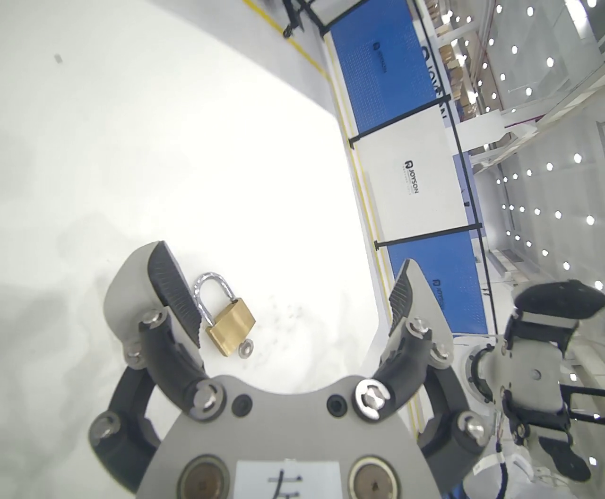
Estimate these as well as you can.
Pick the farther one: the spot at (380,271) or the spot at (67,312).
Out of the spot at (380,271) and the spot at (67,312), the one further from the camera is the spot at (380,271).
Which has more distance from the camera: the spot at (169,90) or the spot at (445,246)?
Of the spot at (445,246) and the spot at (169,90), the more remote from the camera is the spot at (445,246).
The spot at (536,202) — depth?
The distance from the camera to the spot at (536,202) is 453.6 cm.
